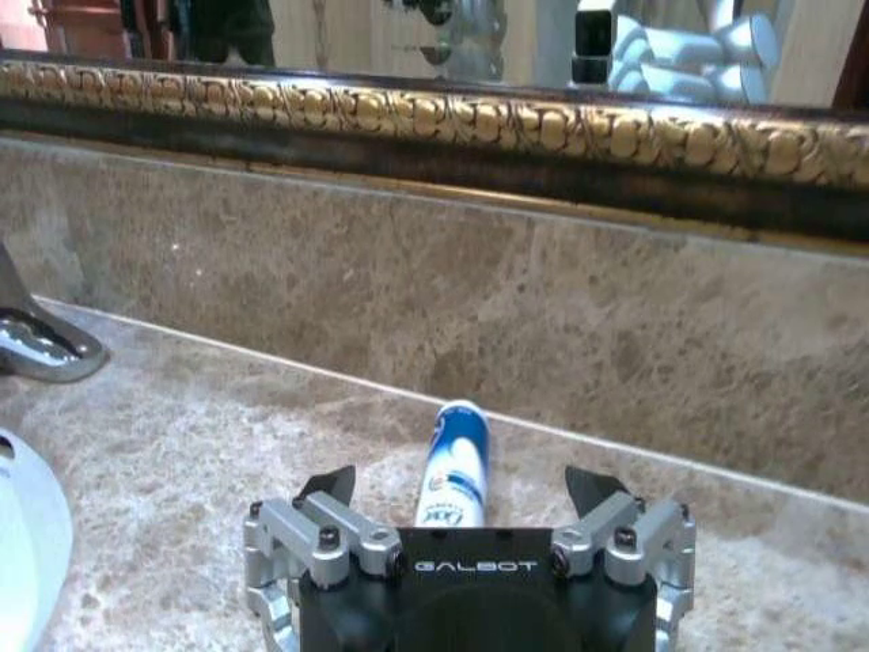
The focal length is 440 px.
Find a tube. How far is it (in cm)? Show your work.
Position in the image: (454, 463)
Edges: (426, 462), (487, 467)
Size in pixels = sqrt((487 - 426)^2 + (467 - 462)^2) = 61 px
Actual size ≈ 3.7 cm
Distance from the camera = focal length * actual size / size in pixels = 440 * 3.7 / 61 = 26.7 cm
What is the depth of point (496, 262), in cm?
31.0
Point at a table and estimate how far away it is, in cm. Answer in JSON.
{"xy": [204, 436], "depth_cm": 32.5}
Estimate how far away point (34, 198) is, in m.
0.423
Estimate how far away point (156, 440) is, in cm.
32.1
